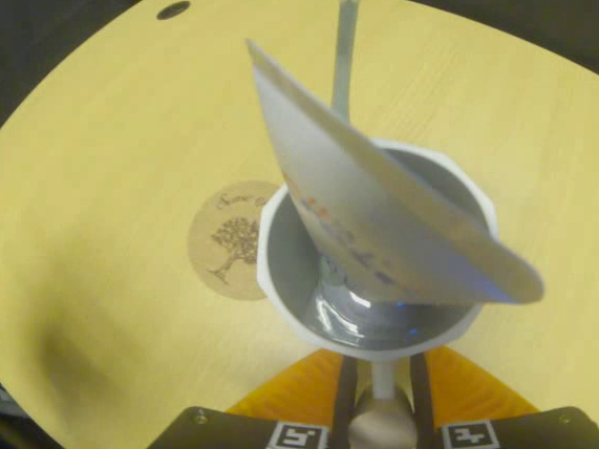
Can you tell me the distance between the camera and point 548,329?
17.0cm

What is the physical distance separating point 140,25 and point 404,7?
15.29 inches

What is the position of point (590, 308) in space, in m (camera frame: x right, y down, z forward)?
(0.196, 0.077, 0.165)

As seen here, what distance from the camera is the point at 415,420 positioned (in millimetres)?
79

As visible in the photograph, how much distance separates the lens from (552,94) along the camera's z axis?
0.230 metres

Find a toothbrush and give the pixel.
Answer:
[344, 13]

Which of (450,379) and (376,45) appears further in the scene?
(376,45)

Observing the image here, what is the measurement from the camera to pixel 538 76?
241 millimetres

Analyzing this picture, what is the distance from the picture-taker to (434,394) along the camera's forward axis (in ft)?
0.295

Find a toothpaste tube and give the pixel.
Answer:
[382,208]

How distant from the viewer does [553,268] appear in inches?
7.22

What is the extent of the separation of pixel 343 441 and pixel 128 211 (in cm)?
26.0

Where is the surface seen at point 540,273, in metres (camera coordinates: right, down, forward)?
(0.161, 0.043, 0.185)

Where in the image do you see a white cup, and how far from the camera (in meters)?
[271, 263], 0.105 meters

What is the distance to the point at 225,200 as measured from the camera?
0.814 feet

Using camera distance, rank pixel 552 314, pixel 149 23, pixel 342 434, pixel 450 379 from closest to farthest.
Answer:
pixel 342 434
pixel 450 379
pixel 552 314
pixel 149 23

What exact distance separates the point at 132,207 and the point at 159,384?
0.530 ft

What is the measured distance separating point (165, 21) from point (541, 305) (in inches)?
22.38

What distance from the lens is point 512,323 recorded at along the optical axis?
7.05 inches

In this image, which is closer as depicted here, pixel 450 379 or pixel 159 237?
pixel 450 379
